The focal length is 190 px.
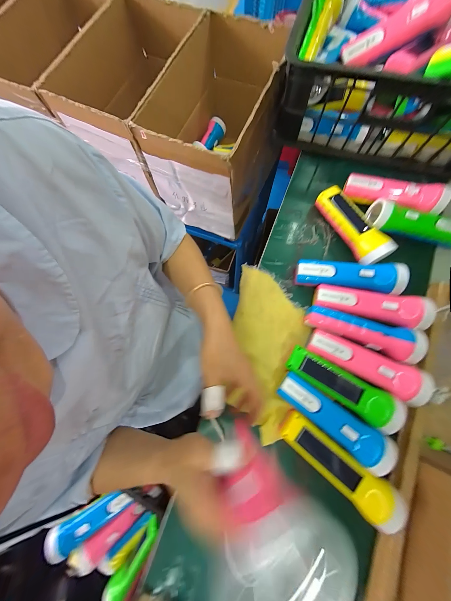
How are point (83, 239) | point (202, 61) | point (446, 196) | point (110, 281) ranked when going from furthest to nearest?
point (202, 61)
point (446, 196)
point (110, 281)
point (83, 239)

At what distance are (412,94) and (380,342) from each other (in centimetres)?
38.6

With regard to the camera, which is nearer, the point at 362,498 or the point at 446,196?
the point at 362,498

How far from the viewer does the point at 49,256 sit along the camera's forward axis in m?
0.133

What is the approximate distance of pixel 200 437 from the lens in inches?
8.03

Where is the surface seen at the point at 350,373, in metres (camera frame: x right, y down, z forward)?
(0.189, 0.111, 0.293)

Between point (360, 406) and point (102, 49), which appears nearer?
point (360, 406)

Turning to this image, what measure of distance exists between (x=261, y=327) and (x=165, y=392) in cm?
27.9

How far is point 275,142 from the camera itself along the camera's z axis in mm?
445

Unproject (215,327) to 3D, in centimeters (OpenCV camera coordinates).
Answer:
(-1.4, 3.6, 25.9)

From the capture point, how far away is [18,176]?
0.125 m

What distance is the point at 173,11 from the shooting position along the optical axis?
1.440ft

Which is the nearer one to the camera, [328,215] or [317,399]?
[317,399]

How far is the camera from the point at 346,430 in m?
0.272

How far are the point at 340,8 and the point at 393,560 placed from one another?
0.935 meters

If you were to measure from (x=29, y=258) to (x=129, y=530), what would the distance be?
0.580 m

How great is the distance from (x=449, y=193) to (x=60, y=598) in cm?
102.2

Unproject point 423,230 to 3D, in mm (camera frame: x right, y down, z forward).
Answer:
(345, -122, 339)

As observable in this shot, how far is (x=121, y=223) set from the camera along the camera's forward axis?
0.187 m

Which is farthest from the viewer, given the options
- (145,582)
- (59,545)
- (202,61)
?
(202,61)

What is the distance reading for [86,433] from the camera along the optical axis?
0.219 metres

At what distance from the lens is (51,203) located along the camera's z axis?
14.1 centimetres

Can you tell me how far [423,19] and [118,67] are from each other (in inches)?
28.85
